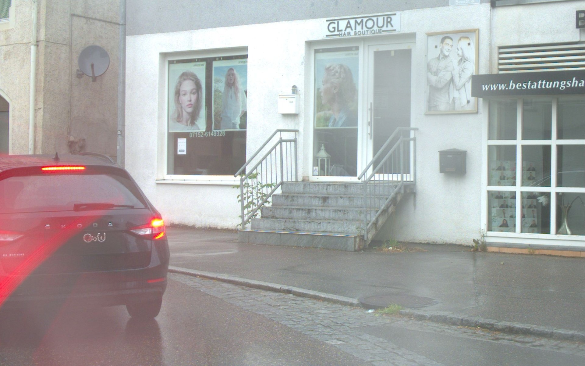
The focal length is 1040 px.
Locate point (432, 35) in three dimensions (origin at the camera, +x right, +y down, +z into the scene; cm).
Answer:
(221, -223, 1626)

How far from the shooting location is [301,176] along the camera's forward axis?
1773cm

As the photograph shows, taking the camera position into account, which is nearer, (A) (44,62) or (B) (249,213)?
(B) (249,213)

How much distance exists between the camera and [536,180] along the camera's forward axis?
50.9 ft

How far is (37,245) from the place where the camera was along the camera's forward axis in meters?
8.05

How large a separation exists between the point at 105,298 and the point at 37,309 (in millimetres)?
532

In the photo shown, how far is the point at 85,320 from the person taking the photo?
819 cm

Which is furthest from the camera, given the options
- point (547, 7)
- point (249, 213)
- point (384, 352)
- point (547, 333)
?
point (249, 213)

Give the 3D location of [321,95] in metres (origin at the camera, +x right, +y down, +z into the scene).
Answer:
(0.52, -1.41, 17.72)

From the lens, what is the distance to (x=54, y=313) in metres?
8.09

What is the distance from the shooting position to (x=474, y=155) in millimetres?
15772

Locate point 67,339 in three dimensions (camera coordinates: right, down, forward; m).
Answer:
(-1.72, 1.22, 8.03)

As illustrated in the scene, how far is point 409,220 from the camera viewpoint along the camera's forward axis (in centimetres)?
1649

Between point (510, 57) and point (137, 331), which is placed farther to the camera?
point (510, 57)

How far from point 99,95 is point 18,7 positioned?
8.41 feet

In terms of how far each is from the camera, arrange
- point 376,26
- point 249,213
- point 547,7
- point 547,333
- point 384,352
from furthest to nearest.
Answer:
point 249,213 → point 376,26 → point 547,7 → point 547,333 → point 384,352

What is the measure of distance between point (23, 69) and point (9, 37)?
86 centimetres

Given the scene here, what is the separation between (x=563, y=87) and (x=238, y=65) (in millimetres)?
6555

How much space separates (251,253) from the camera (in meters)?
16.1

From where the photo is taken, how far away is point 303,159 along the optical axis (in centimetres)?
1772

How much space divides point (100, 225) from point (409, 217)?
8942mm

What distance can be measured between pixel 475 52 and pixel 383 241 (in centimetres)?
331

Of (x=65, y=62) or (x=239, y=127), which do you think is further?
(x=65, y=62)
